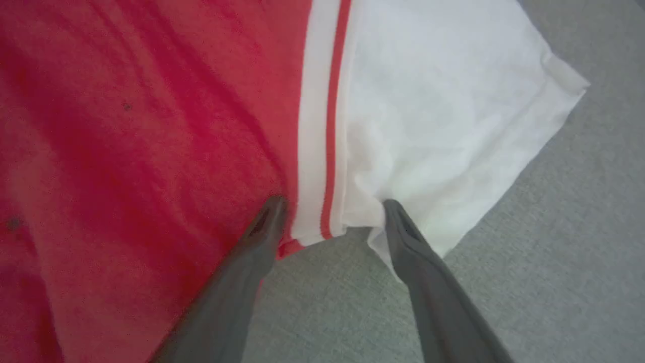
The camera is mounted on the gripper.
(1) farther from camera: point (586,343) or point (316,319)?
Solution: point (586,343)
(2) Camera distance of point (341,239)?
Solution: 11.2 cm
(3) How far does point (510,210) lie from the point of view of this shot?
Solution: 12.7 cm
(4) Depth to point (317,263), please.
Solution: 11.1 cm
(5) So how far away from us is point (525,213) in this picture?
Solution: 12.9 cm
(6) Less than 30 cm from the camera: is that where point (522,286) is? (Y/N)
Solution: Y
